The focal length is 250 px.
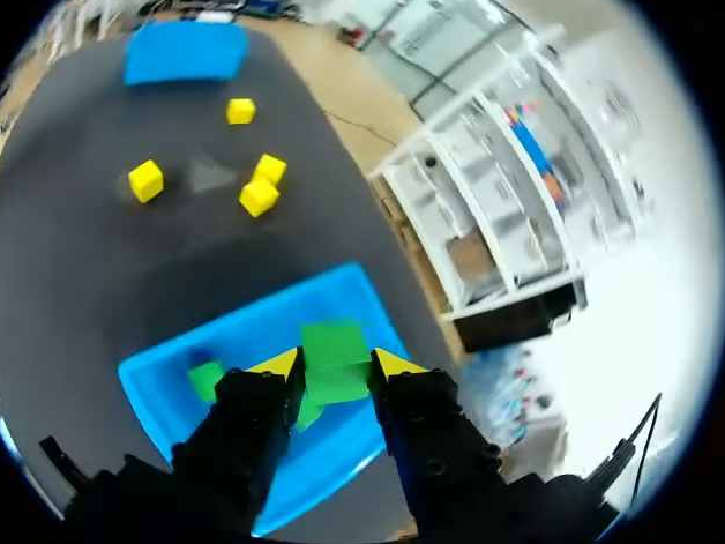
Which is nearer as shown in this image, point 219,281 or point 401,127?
point 219,281

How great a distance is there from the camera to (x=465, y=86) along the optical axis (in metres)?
2.086

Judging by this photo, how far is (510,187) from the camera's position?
103.0cm

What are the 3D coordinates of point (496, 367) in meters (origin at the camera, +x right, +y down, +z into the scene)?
(0.843, 0.599, 1.272)

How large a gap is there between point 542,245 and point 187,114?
4.648ft

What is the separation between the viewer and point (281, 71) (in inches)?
14.80

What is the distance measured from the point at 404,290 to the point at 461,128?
122.3 cm

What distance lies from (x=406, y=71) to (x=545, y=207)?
262.6 centimetres

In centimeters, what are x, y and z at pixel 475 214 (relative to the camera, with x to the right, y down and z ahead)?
(60.6, -30.3, 118.6)

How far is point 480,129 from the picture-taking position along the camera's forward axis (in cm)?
103.6

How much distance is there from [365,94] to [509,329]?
2415mm

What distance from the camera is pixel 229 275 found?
222mm

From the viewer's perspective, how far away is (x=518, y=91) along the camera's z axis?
105.8cm

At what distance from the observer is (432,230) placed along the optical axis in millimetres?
1462

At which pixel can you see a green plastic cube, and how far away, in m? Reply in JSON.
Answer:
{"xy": [334, 347], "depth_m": 0.107}

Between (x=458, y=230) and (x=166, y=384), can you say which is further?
(x=458, y=230)

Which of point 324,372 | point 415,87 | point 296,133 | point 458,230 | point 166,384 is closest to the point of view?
point 324,372

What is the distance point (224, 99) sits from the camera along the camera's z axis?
0.274 metres
